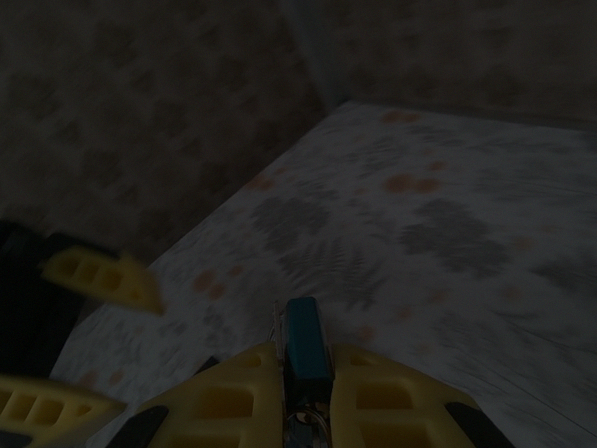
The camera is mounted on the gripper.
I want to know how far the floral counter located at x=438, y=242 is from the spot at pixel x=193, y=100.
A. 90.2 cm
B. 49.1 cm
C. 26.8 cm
B. 49.1 cm
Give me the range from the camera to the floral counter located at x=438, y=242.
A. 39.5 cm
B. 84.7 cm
A. 39.5 cm
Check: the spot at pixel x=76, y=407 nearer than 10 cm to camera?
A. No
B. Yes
A. No
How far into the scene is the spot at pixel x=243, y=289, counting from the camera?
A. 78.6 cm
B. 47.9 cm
B. 47.9 cm
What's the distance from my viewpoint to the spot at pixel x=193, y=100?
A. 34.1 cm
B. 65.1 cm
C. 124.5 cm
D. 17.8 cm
B. 65.1 cm
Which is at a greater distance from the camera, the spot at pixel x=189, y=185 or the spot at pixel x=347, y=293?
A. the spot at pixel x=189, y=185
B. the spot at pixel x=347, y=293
A. the spot at pixel x=189, y=185
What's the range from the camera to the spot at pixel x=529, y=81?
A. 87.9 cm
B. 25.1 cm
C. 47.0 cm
C. 47.0 cm
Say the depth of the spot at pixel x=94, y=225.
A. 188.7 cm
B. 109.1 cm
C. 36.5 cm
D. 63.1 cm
D. 63.1 cm
